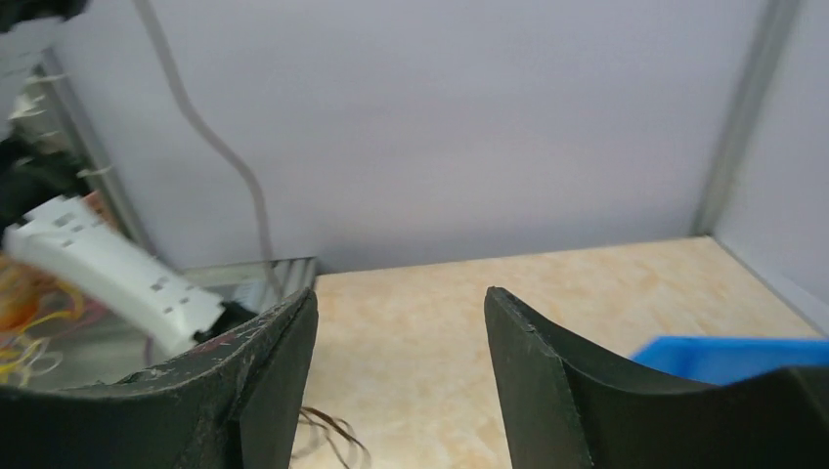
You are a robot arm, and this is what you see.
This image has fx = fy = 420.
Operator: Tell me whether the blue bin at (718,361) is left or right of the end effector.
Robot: Right
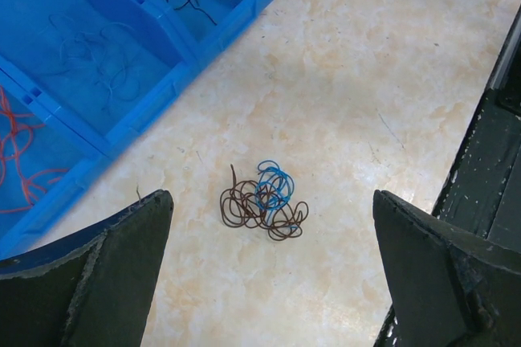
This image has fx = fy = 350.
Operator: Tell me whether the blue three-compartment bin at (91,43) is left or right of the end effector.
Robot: Left
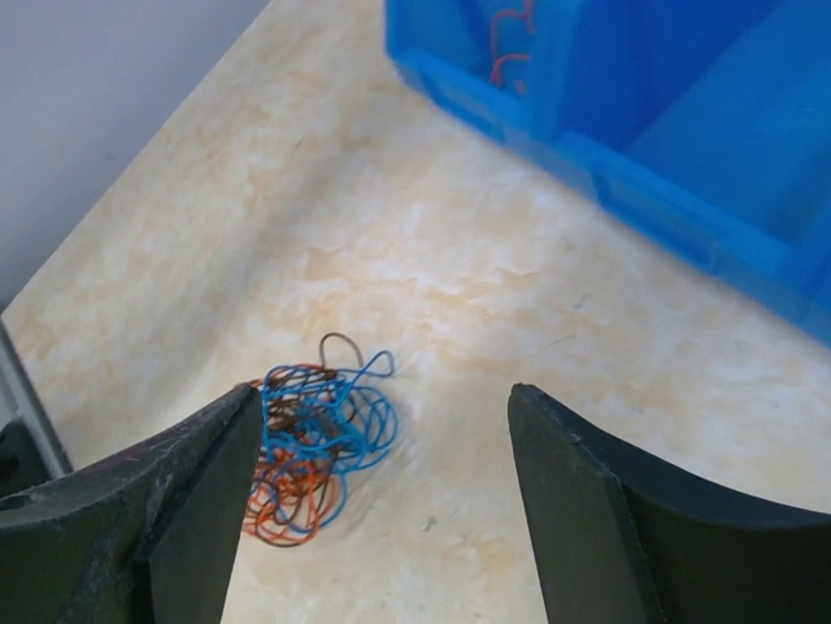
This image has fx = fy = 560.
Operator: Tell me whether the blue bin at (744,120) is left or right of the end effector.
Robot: Right
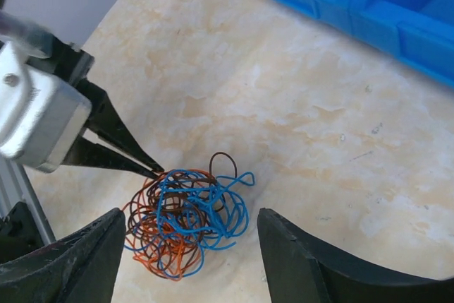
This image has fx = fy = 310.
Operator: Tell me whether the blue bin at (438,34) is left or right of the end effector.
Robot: Right
